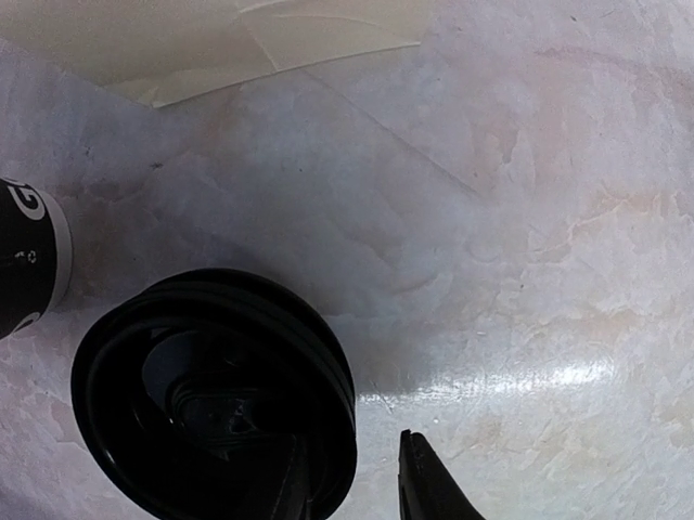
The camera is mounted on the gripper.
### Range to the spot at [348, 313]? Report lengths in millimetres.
The camera is 138 millimetres from the spot at [348, 313].

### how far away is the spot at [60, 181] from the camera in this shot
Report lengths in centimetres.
Its depth is about 14 centimetres.

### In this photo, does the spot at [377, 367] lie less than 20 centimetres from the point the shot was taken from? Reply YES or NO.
YES

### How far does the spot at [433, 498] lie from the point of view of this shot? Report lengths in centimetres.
I'd estimate 6 centimetres.

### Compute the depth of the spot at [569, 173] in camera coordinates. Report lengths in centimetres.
Maybe 13 centimetres.

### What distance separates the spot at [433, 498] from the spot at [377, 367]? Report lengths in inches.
Around 3 inches.

